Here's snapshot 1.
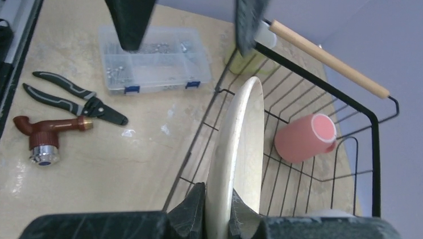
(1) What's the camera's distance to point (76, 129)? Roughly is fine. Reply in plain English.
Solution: Maybe 406 millimeters.
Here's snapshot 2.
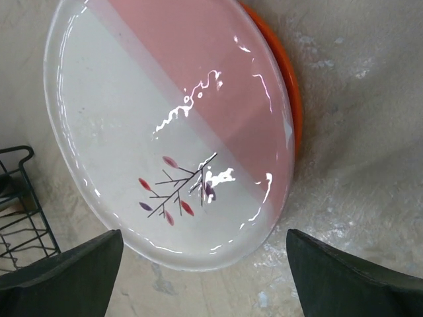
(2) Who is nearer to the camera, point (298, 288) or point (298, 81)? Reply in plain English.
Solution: Point (298, 288) is closer.
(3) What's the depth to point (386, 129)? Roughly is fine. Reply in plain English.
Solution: Approximately 147 millimeters.
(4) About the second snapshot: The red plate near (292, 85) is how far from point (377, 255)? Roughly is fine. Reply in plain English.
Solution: Around 113 millimeters, point to point.
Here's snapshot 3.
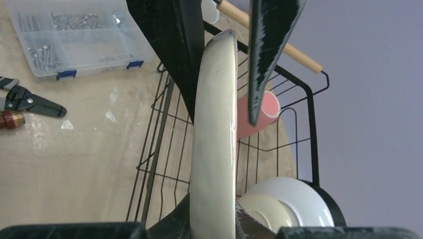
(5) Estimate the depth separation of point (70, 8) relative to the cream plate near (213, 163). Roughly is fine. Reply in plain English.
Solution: Around 363 millimeters deeper.
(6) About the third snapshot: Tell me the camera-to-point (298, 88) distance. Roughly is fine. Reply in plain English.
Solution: It's about 706 millimeters away.
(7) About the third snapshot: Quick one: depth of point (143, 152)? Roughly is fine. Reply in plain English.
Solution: The camera is 476 millimeters from point (143, 152).
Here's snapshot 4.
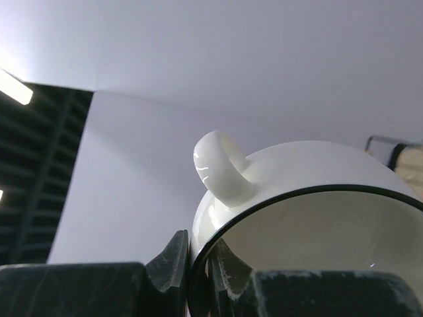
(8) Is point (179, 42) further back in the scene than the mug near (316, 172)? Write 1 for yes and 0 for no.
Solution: 1
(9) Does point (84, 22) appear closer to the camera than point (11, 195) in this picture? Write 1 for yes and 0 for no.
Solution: 1
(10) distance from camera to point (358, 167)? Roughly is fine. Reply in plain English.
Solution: The depth is 114 millimeters.
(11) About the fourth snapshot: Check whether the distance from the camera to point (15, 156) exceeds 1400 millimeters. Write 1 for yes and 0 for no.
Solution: 1
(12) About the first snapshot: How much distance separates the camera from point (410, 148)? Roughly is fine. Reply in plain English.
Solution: 489 millimeters or so.
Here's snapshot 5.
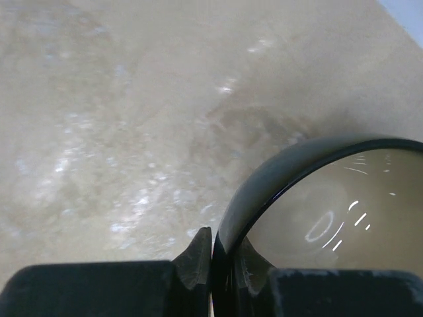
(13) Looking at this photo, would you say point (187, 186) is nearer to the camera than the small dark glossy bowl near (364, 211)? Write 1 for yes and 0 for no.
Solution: 0
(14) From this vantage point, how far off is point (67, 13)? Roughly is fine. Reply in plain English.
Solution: 170 millimeters from the camera.
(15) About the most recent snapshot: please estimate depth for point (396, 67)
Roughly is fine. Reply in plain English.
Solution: 156 millimeters or so.
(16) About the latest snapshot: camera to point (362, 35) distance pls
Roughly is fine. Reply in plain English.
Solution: Roughly 154 millimeters.
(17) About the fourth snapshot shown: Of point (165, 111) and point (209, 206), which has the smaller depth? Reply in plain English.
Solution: It looks like point (209, 206) is nearer.
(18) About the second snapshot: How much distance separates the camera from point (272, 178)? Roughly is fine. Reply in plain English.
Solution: Around 156 millimeters.
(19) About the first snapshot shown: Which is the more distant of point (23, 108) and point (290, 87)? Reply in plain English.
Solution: Point (290, 87), by depth.
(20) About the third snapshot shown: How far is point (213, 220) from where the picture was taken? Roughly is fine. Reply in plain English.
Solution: Estimated at 83 millimeters.
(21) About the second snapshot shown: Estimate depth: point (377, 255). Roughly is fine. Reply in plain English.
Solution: Somewhere near 169 millimeters.
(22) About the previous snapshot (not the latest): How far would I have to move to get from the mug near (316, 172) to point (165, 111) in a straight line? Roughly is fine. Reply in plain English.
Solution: About 804 millimeters, straight-line.
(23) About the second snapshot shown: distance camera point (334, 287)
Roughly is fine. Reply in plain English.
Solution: Roughly 91 millimeters from the viewpoint.
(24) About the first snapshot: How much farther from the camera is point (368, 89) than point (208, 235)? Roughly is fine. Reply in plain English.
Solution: I'd say 335 millimeters.
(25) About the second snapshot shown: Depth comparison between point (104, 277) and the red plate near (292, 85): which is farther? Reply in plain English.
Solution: That's the red plate near (292, 85).
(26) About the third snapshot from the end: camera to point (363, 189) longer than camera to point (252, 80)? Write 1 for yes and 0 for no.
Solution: 1
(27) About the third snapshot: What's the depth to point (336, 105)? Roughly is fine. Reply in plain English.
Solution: It's roughly 627 millimeters from the lens.
